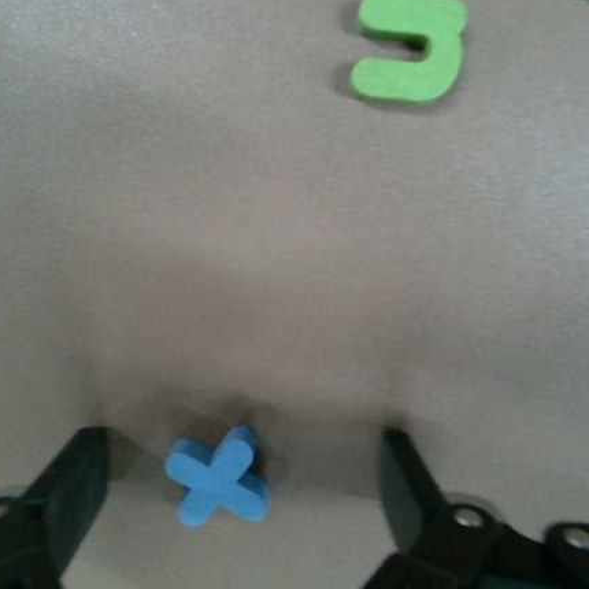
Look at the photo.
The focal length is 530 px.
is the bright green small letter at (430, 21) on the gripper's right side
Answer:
yes
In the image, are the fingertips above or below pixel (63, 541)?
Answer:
above
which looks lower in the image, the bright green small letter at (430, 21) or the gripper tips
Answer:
the gripper tips
